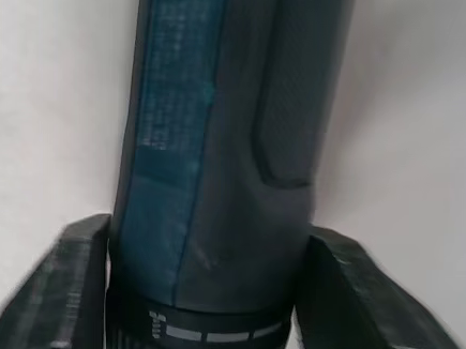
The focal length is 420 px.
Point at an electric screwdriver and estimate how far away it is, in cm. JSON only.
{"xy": [244, 8], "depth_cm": 6.0}
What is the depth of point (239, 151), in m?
0.07
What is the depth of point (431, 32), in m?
0.09
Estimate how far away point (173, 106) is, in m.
0.07
